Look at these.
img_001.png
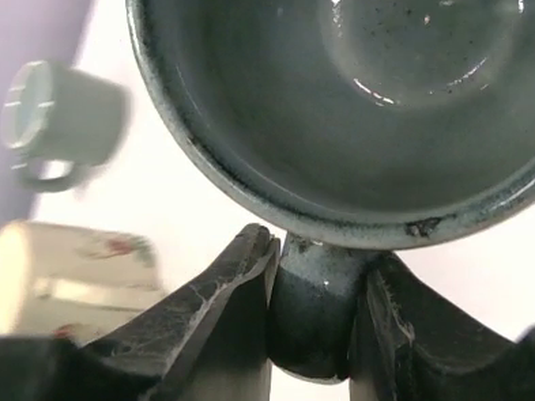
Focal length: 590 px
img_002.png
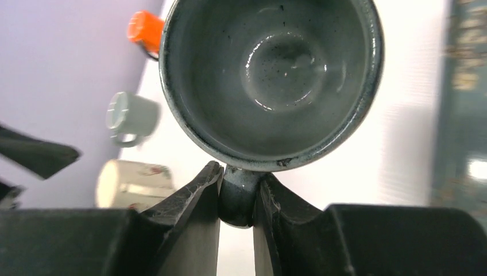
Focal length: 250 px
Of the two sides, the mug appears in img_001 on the left.
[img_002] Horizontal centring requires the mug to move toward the right.
